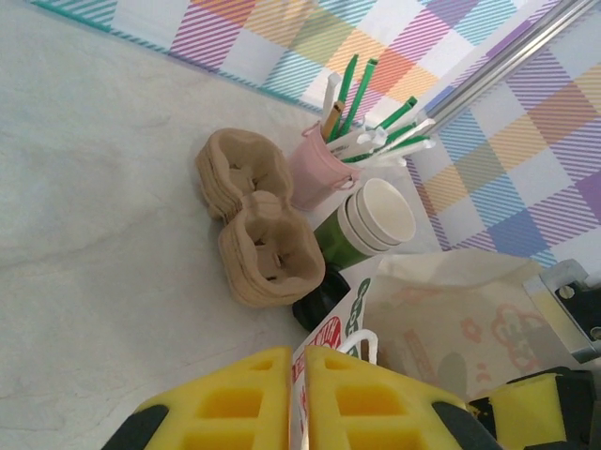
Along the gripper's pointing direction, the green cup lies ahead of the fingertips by 13.3 in.
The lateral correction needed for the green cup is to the right.
